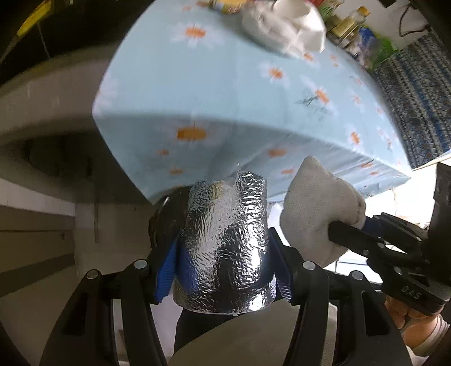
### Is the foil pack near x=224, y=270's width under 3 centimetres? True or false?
False.

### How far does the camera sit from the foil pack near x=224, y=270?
8.2 centimetres, roughly.

